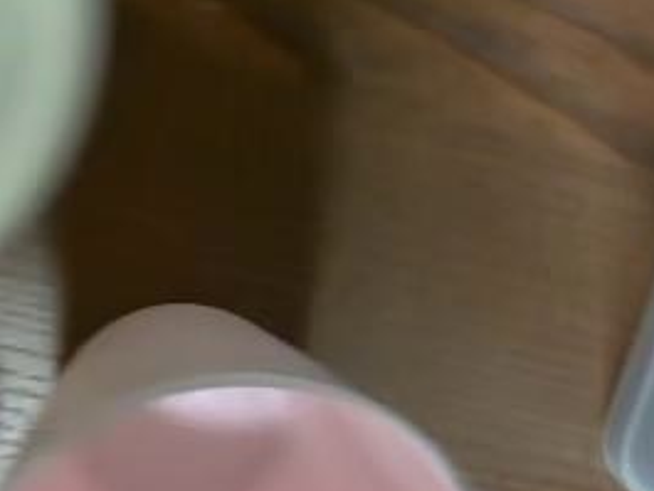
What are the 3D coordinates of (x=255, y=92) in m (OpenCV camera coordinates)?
(-0.016, -0.033, 0.178)

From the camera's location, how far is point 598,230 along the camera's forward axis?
20.5 centimetres

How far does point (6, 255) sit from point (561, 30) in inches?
5.27

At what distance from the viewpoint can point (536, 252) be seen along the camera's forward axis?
202mm

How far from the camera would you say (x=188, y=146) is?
175 mm

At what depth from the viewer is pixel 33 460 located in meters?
0.094

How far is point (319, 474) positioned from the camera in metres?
0.175

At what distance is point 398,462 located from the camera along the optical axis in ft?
0.408

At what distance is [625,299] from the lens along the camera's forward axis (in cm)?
21.0

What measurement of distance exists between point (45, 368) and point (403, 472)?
0.090 metres

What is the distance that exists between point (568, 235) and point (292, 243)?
6.7 cm

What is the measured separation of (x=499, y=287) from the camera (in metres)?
0.201

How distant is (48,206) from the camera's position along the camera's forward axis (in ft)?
0.554

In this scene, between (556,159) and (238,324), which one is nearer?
(238,324)

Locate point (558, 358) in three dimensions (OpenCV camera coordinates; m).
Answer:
(0.056, 0.029, 0.208)

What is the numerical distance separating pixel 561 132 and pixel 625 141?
0.017 m

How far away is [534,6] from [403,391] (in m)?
0.092

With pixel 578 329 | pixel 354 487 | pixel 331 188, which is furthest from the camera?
pixel 578 329

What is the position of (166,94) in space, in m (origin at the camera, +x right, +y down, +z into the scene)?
(-0.035, -0.032, 0.172)

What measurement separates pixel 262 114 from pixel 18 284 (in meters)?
0.066

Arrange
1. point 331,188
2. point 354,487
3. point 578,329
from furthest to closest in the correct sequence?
point 578,329 → point 331,188 → point 354,487

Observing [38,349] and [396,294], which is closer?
[38,349]
